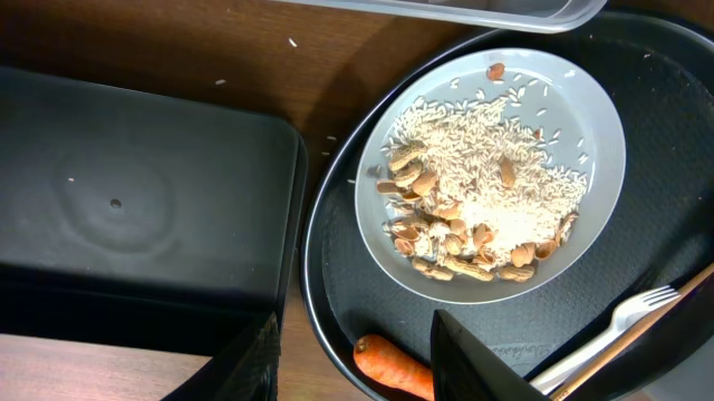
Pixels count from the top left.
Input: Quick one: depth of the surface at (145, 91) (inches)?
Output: 9.4 in
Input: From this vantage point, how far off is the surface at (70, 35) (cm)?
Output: 22.3 cm
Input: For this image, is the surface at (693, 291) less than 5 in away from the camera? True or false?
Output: False
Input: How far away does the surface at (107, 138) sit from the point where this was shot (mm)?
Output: 247 mm
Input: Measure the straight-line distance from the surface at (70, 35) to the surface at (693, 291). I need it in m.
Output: 0.509 m
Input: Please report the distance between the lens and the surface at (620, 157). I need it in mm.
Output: 241 mm
